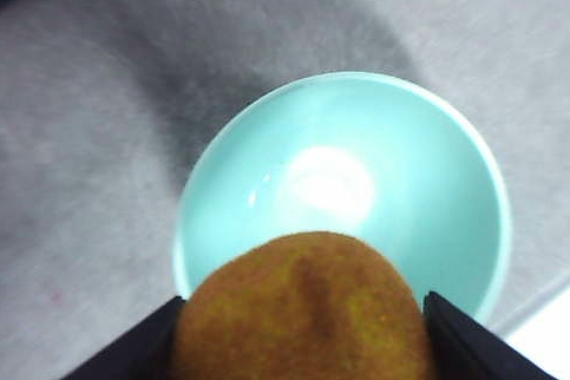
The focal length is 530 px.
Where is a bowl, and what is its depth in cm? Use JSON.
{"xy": [333, 182], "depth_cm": 23.9}
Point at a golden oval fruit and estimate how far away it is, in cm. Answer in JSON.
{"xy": [306, 352], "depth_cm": 9.2}
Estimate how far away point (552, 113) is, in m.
0.25
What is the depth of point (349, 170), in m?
0.24
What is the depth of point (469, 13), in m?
0.24
